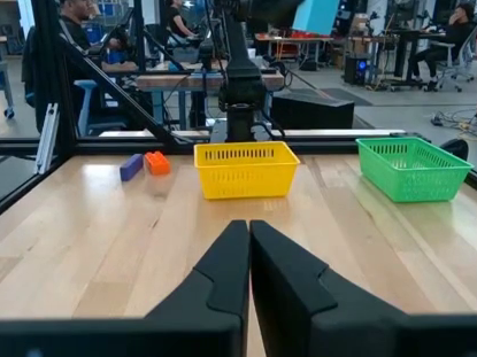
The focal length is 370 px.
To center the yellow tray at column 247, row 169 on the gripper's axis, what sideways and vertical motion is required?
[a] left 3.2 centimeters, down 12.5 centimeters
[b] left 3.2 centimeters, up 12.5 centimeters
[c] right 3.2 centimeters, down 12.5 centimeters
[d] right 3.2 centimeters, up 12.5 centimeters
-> c
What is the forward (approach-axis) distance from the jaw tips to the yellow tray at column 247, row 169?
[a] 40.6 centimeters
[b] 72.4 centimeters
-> a
